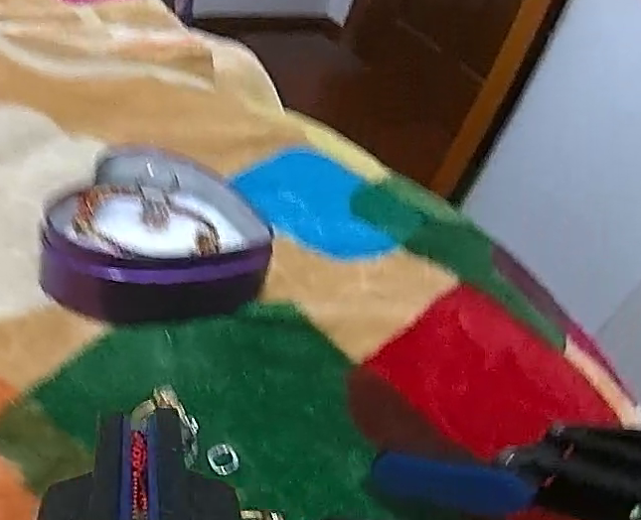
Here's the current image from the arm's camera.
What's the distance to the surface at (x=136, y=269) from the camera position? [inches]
The depth of the surface at (x=136, y=269) is 9.3 inches.
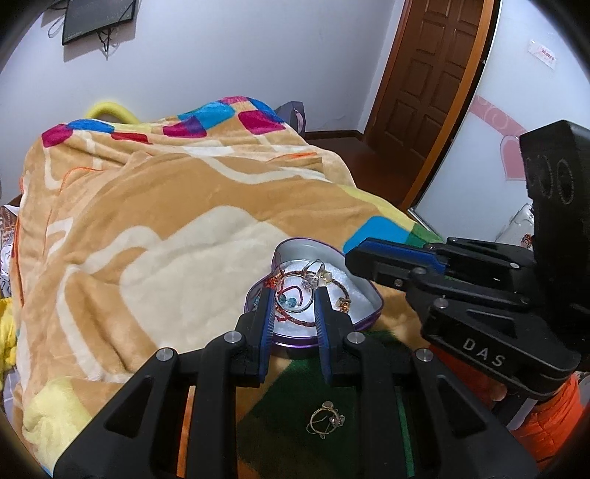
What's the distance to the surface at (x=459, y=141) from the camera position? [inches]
The depth of the surface at (x=459, y=141) is 31.9 inches.
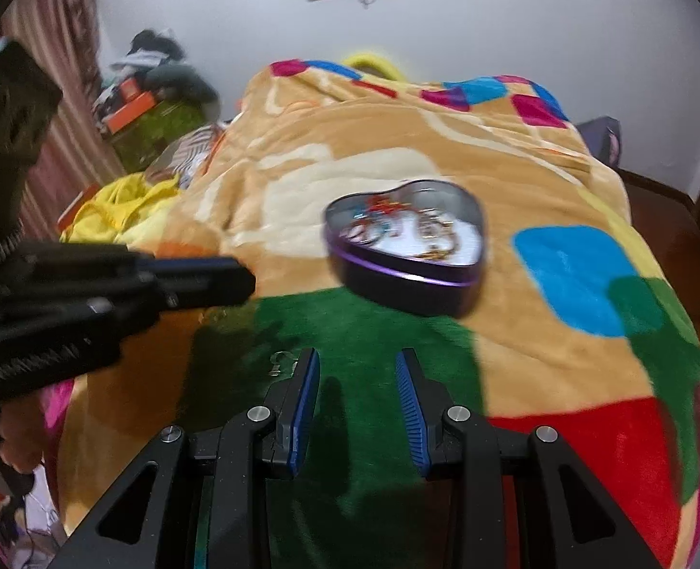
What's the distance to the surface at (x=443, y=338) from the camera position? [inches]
The depth of the surface at (x=443, y=338) is 5.5 inches.
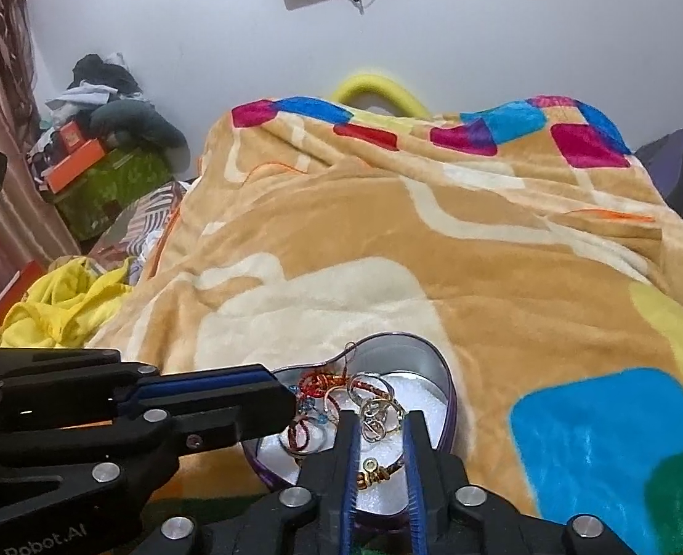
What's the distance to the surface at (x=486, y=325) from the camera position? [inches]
The depth of the surface at (x=486, y=325) is 8.2 inches.
